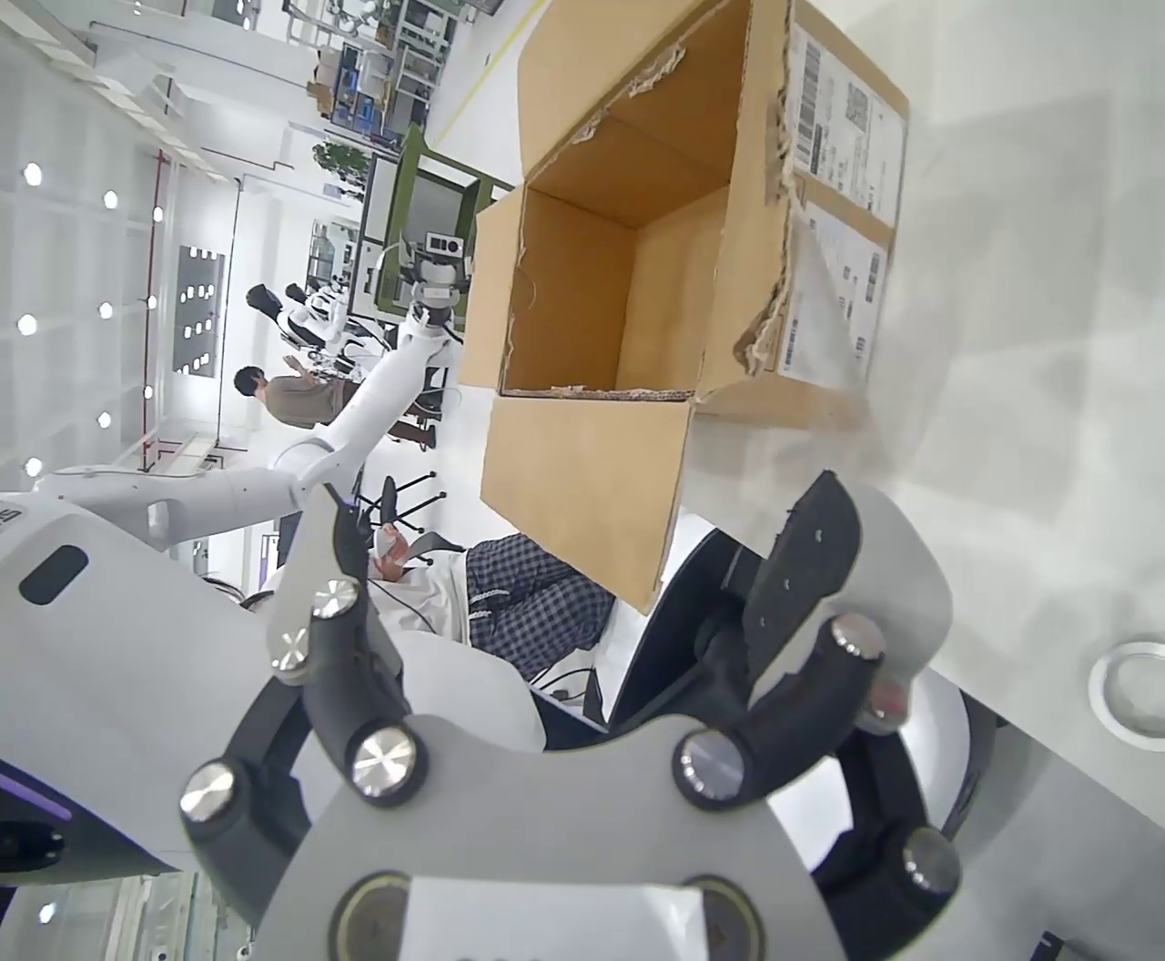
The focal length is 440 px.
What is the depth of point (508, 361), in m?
0.48
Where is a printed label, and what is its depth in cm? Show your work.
Pixel: (856, 261)
Endpoints: (820, 385), (848, 226)
Size in the image = sqrt((848 - 820)^2 + (385 - 226)^2) = 161 px
True size ≈ 9.9 cm
Depth = focal length * true size / size in the image = 440 * 9.9 / 161 = 27.1 cm
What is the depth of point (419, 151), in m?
1.60
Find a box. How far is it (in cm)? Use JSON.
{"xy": [641, 285], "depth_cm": 50.9}
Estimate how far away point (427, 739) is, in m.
0.06
